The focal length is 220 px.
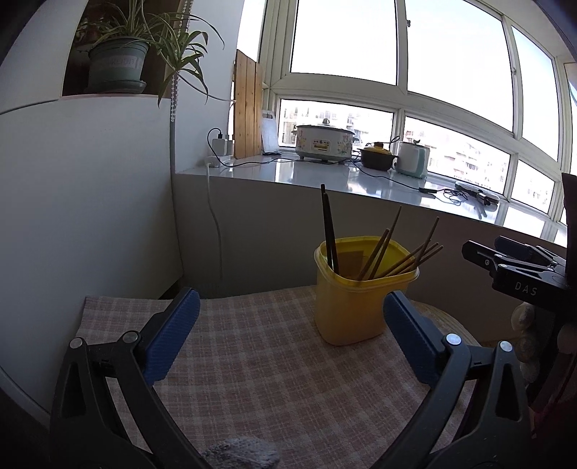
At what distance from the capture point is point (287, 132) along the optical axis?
116.5 cm

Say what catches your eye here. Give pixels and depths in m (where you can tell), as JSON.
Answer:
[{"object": "yellow tub", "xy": [357, 310], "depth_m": 0.265}, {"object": "checked cloth", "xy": [252, 361], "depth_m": 0.271}, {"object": "potted plant", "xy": [115, 61]}]

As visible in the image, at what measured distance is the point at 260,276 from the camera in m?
0.555

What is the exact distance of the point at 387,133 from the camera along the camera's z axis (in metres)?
1.046

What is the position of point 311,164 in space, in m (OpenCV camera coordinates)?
(0.083, -0.235, 0.799)

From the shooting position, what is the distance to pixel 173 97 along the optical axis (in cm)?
42.4

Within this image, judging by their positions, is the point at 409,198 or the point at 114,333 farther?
the point at 409,198

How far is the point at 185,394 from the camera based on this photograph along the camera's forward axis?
0.662 feet

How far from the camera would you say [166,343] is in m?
0.069

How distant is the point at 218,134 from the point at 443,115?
44.60 inches

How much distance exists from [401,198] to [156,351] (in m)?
0.511

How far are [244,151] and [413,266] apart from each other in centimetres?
75.8

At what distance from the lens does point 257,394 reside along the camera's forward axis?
0.729 feet

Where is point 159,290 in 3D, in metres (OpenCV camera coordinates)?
(-0.360, 0.172, 0.527)

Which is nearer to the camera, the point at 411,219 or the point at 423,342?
the point at 423,342

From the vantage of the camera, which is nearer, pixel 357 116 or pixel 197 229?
pixel 197 229

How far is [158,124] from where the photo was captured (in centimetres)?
41.7

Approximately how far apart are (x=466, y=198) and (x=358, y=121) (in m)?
0.699
